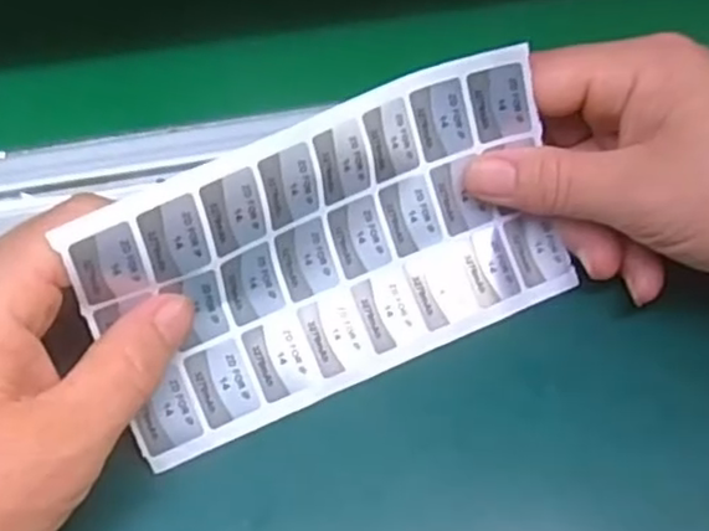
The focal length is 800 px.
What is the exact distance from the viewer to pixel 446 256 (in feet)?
0.91

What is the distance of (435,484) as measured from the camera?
0.834 ft

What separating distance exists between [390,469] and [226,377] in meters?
0.06

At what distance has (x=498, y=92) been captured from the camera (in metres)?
0.27

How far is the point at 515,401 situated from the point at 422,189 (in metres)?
0.08

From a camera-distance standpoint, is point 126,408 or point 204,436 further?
point 204,436

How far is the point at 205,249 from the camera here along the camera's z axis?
0.24 meters

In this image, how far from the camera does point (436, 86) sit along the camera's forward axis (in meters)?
0.27

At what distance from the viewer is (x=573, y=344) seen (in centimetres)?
28.0

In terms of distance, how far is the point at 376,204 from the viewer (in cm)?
26.8

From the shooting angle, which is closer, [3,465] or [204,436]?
[3,465]

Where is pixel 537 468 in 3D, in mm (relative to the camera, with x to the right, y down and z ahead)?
(59, 65, 261)

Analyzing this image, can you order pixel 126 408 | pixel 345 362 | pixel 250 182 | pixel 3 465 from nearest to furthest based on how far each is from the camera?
pixel 3 465 < pixel 126 408 < pixel 250 182 < pixel 345 362

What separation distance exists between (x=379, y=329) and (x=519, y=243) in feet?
0.19

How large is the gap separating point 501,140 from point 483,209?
24 millimetres

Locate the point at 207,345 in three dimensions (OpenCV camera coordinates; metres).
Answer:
(-0.047, 0.026, 0.253)

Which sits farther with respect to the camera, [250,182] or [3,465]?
[250,182]

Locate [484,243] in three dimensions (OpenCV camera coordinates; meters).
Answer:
(0.045, -0.008, 0.281)

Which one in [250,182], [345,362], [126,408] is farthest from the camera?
[345,362]

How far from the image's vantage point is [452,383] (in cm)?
27.0

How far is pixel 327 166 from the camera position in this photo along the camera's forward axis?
25.1 cm

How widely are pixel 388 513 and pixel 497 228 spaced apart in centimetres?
10.4
